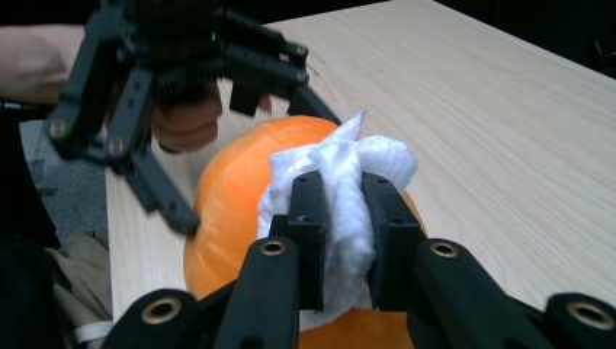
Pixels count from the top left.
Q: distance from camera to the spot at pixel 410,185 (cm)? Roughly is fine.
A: ~28 cm
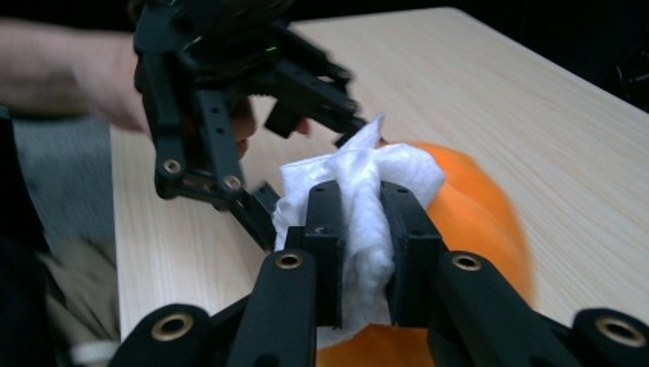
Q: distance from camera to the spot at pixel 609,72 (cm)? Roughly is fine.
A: ~132 cm
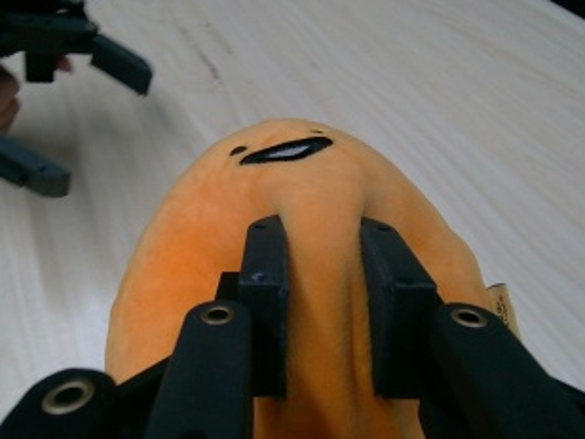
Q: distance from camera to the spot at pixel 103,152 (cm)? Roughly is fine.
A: ~30 cm
